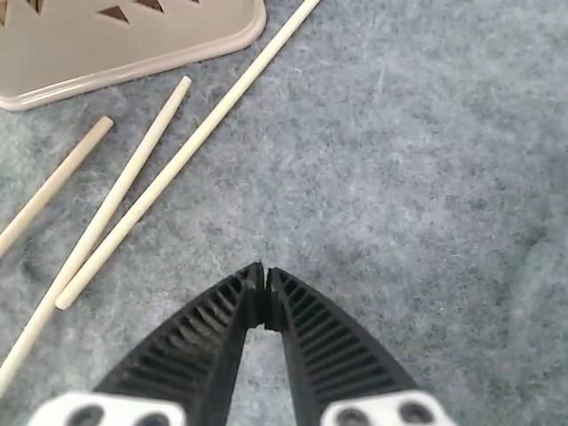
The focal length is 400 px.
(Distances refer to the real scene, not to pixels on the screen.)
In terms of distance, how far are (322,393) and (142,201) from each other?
121mm

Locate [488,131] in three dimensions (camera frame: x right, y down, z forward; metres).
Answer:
(0.079, -0.033, 0.163)

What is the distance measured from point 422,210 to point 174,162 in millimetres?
106

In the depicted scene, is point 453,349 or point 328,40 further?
point 328,40

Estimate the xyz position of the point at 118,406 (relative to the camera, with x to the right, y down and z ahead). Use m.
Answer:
(-0.032, 0.035, 0.073)

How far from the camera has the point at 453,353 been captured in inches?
5.41

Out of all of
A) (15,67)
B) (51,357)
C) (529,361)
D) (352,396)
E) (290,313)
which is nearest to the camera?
(352,396)

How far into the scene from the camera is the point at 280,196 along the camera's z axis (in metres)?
0.166

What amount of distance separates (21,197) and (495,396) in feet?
0.676

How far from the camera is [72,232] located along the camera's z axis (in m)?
0.172

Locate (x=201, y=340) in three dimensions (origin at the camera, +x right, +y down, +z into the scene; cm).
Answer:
(-2.2, 3.0, 9.5)

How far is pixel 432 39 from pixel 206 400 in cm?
17.3

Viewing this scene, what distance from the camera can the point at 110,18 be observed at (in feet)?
0.561

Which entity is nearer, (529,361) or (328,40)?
(529,361)

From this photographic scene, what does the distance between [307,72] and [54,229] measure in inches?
5.17

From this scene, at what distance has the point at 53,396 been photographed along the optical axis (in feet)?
0.496

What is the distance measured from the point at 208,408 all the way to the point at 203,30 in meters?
0.164

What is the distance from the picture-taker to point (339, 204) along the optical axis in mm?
161

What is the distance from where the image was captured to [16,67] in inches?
7.12

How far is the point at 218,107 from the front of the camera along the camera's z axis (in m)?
0.181

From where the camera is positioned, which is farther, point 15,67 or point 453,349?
point 15,67

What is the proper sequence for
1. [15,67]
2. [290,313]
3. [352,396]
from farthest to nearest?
1. [15,67]
2. [290,313]
3. [352,396]

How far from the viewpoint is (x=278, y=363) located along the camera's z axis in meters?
0.145
